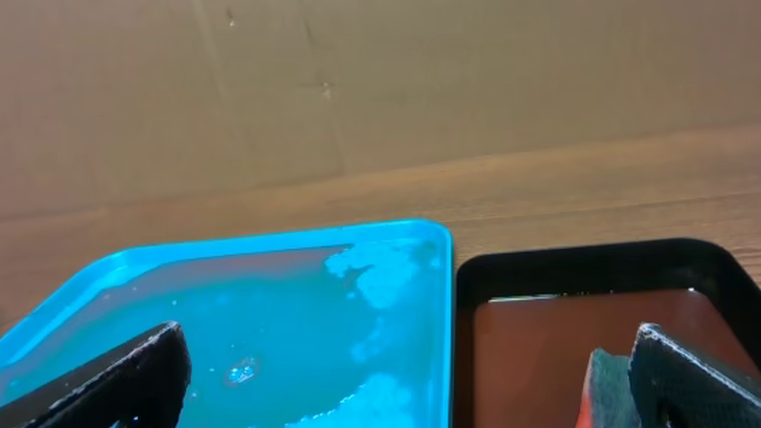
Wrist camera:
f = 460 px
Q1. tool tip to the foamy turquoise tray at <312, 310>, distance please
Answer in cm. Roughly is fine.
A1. 32

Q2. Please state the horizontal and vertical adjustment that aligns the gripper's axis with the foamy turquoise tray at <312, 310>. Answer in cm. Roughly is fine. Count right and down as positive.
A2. (-8, 20)

